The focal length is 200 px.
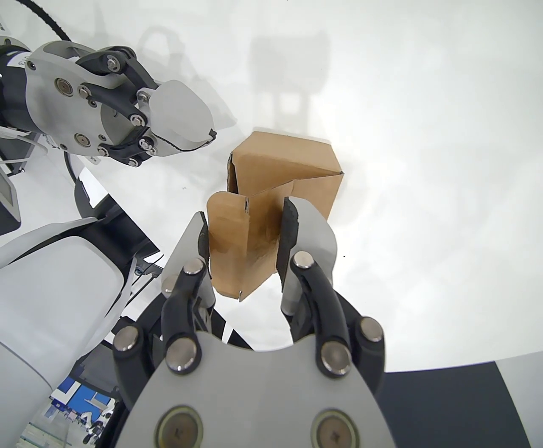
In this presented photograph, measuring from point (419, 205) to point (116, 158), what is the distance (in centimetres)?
29.8

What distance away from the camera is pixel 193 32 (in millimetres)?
181

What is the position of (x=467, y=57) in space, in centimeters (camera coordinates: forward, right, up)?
(14.6, 16.1, 12.5)

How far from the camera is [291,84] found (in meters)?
0.19

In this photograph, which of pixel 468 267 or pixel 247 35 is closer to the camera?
pixel 247 35

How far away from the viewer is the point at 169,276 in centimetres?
8.2

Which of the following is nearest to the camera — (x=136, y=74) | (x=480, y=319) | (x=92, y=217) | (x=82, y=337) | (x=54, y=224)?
(x=136, y=74)

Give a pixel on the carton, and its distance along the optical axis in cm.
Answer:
(292, 165), 13.9 cm

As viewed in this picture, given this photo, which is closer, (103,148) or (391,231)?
(103,148)

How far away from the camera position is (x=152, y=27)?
0.18 m

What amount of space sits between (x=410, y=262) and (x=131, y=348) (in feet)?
0.97

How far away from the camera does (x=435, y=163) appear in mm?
192

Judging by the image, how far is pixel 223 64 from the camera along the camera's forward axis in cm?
19.0

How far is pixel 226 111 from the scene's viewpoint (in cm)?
21.2

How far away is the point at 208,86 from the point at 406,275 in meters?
0.33

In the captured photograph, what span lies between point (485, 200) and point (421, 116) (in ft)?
0.38

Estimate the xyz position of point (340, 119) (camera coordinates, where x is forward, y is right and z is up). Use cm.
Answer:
(19.3, 6.9, 8.8)

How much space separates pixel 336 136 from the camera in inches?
7.94
